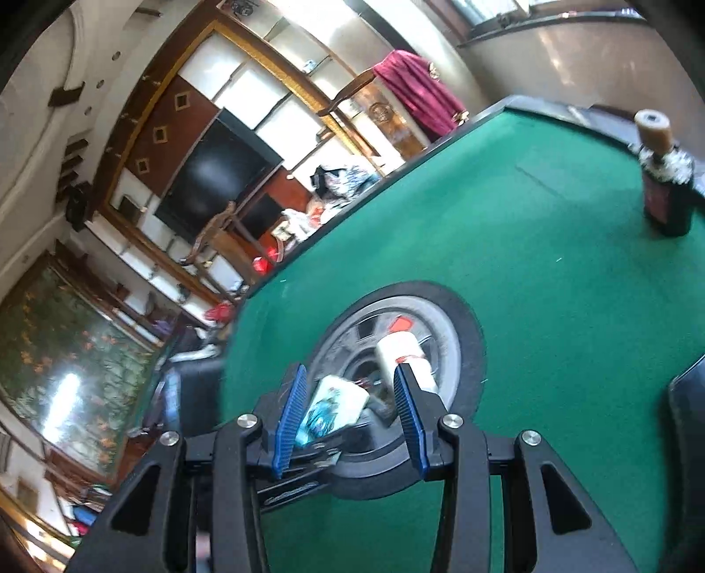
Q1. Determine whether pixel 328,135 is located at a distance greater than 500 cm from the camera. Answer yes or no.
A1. no

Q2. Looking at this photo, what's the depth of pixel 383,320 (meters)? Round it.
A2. 0.30 m

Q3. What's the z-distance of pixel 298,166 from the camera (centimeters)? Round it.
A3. 202 cm

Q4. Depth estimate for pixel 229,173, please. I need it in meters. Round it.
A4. 1.90 m

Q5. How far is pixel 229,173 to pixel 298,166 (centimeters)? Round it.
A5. 57 cm

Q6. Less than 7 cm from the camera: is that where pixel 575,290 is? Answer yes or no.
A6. no

